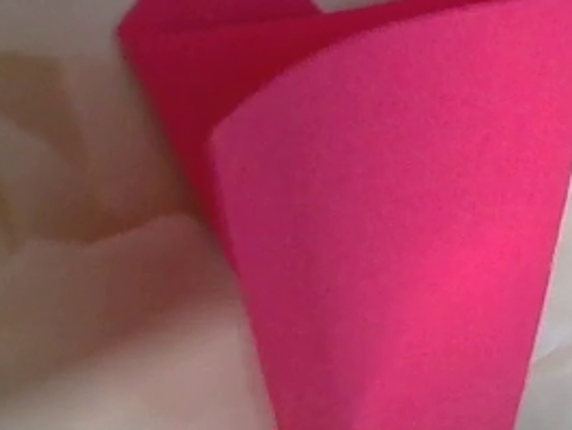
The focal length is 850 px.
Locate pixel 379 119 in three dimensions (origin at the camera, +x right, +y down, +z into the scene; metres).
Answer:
(0.012, -0.012, 0.104)

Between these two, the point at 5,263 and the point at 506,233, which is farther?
the point at 506,233

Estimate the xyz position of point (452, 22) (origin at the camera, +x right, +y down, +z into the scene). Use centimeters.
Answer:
(2.1, -2.4, 10.6)

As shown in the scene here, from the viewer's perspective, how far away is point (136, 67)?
0.090m

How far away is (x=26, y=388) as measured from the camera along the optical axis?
0.100 metres

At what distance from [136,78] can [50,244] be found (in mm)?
20

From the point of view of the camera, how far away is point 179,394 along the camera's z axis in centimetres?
11.5

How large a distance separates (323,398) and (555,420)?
0.092m

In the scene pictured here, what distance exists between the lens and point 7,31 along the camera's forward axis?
0.081 meters

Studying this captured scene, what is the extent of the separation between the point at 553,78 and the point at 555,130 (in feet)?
0.035

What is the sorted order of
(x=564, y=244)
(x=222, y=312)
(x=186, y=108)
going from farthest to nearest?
1. (x=564, y=244)
2. (x=222, y=312)
3. (x=186, y=108)

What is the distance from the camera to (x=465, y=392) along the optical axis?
6.14 inches

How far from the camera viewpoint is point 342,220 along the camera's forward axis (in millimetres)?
107

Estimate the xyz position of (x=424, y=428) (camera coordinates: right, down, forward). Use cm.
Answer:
(2.5, 3.8, 15.0)

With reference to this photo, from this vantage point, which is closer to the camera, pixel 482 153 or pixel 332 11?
pixel 332 11

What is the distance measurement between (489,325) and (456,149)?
0.045 metres

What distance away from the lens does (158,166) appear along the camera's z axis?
98mm

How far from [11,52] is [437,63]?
0.171 ft

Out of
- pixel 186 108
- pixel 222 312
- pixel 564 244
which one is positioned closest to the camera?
pixel 186 108

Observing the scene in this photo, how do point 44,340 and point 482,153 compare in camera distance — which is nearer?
point 44,340

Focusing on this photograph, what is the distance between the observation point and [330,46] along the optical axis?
0.308ft

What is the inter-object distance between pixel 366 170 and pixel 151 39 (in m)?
0.033

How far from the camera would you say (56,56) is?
0.085m
